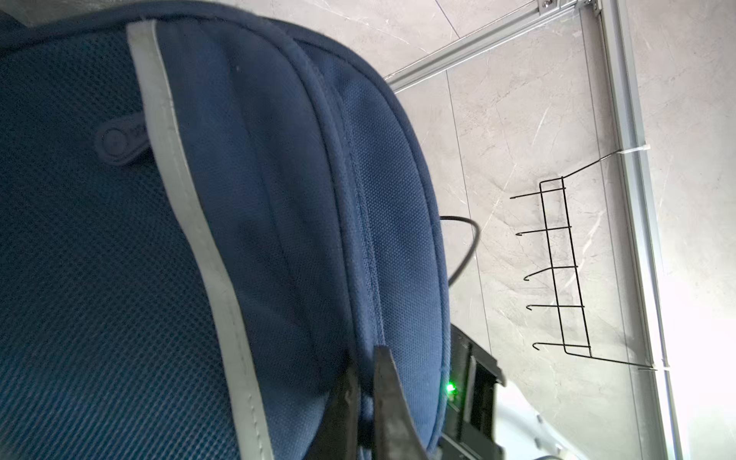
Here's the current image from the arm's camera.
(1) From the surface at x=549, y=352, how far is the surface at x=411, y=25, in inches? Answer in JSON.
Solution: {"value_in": 28.4}
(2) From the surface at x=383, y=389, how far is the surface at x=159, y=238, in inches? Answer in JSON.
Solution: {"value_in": 3.6}
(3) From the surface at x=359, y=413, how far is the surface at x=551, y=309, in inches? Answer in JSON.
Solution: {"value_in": 25.9}
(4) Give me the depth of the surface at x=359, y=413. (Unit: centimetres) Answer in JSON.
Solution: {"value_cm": 7.3}
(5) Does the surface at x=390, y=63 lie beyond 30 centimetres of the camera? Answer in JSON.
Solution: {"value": true}
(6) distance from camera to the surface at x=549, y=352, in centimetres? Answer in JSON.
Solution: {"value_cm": 58.3}
